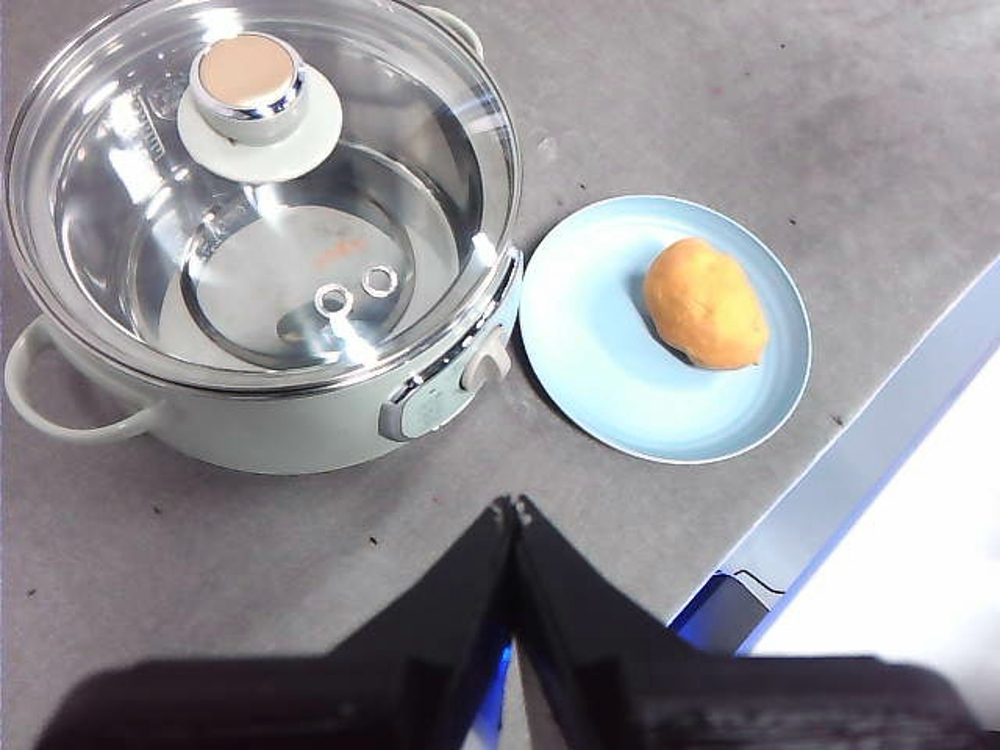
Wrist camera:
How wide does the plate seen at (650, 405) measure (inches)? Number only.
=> 7.7
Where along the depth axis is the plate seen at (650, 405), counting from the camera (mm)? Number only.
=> 465
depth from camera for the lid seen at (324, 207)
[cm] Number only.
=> 45.0
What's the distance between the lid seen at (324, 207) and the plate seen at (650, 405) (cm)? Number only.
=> 24.5
